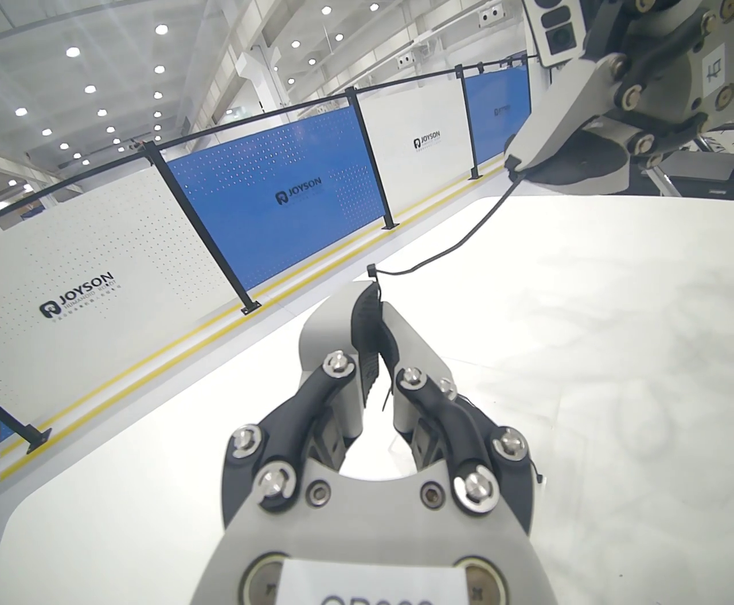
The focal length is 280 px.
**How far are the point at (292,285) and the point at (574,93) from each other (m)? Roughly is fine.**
2.2

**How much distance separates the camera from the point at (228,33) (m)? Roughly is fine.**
3.6

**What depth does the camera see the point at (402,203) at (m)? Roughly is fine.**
2.7

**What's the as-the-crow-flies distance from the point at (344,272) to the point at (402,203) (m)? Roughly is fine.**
1.1

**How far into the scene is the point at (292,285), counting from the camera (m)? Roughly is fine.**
2.2

